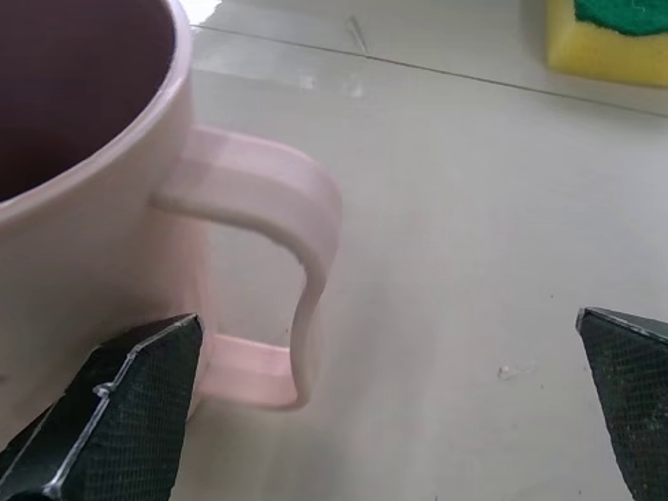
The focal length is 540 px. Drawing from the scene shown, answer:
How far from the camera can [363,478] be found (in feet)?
0.439

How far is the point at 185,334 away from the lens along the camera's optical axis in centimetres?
9.1

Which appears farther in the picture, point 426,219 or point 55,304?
point 426,219

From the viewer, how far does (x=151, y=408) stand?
3.00 inches

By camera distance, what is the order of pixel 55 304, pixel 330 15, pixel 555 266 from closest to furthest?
pixel 55 304, pixel 555 266, pixel 330 15

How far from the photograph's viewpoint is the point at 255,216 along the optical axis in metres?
0.087

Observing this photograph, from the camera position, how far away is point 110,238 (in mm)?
78

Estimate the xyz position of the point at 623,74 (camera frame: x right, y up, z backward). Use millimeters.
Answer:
(137, 83, -256)

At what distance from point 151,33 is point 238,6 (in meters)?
0.194

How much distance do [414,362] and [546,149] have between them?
0.120 metres

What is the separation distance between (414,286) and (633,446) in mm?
95

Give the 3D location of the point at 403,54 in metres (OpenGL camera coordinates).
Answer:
(0.033, 0.093, -0.259)

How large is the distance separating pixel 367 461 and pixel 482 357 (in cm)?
4.7

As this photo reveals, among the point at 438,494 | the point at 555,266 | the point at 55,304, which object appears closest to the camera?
the point at 55,304

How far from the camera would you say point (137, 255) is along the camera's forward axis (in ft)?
0.272

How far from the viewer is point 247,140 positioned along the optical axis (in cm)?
9.4

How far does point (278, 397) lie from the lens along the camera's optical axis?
0.139m

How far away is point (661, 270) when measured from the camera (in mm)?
184

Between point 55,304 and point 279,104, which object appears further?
point 279,104

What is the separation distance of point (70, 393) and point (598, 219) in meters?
0.187

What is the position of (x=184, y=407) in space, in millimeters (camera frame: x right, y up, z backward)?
(-25, -26, -88)
